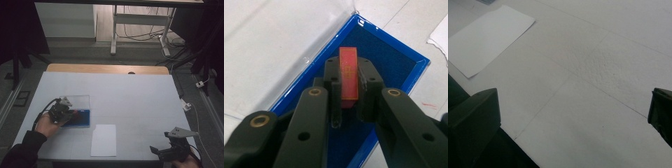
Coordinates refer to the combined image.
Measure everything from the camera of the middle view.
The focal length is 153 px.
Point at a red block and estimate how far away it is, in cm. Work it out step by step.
Pixel: (348, 75)
Edges: (347, 47), (349, 107)
Apparent span = √((349 − 347)² + (107 − 47)²) = 60 px
Physical span ≈ 4.3 cm
Distance from the camera = focal length × physical span / apparent span = 153 × 4.3 / 60 = 11.0 cm
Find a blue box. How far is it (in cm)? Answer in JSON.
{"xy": [401, 60], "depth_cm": 13.7}
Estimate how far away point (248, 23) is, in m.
0.16
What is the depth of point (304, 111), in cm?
6.6
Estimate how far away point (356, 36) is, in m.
0.14
